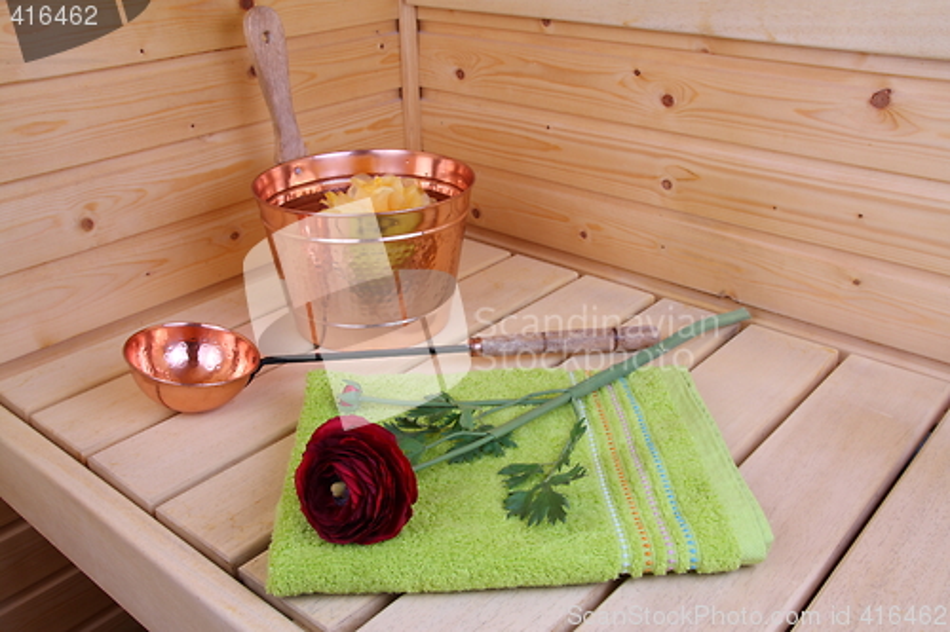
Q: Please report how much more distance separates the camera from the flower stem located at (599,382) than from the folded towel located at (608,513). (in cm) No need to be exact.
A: The flower stem located at (599,382) is more remote from the camera than the folded towel located at (608,513) by 13cm.
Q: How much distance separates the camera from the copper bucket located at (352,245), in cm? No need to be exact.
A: The range from the camera to the copper bucket located at (352,245) is 98cm.
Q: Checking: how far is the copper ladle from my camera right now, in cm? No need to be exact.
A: Measured from the camera, the copper ladle is 99cm away.
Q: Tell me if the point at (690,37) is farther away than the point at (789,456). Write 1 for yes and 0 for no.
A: 1
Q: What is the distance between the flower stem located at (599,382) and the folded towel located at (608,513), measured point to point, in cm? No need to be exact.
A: The folded towel located at (608,513) lies at a distance from the flower stem located at (599,382) of about 15cm.
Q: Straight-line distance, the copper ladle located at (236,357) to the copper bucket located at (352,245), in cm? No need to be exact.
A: The vector from the copper ladle located at (236,357) to the copper bucket located at (352,245) has a length of 12cm.
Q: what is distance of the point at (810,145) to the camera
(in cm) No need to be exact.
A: The camera sees the point at (810,145) at a depth of 102cm.
